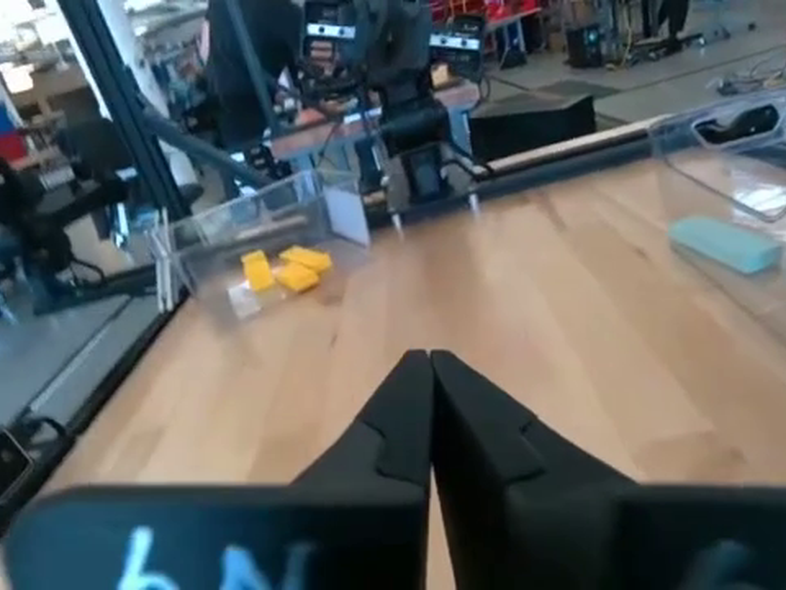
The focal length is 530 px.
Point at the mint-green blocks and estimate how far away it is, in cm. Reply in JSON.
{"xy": [739, 246], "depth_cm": 42.4}
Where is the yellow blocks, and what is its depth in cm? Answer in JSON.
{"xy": [284, 272], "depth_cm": 65.1}
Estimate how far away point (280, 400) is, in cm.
42.5
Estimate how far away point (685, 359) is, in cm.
33.9
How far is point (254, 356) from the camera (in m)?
0.51
